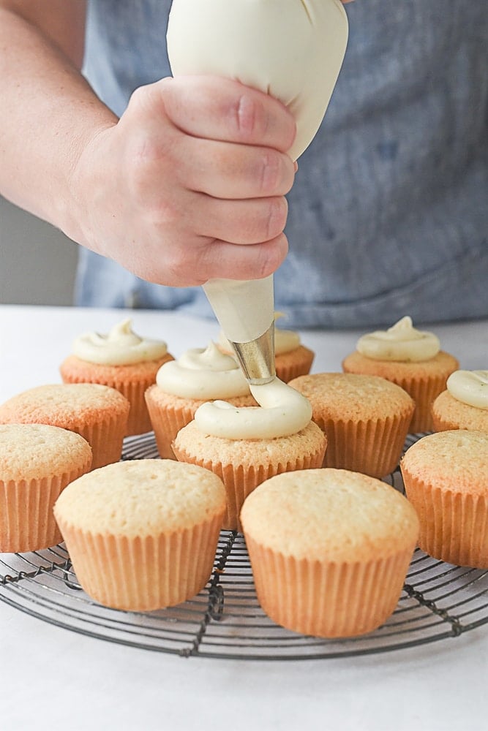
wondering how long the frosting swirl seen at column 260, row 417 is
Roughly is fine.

about 5 centimeters

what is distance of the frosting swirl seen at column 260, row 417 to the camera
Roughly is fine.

about 54 centimeters

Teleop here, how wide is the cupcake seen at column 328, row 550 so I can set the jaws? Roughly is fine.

about 7 centimeters

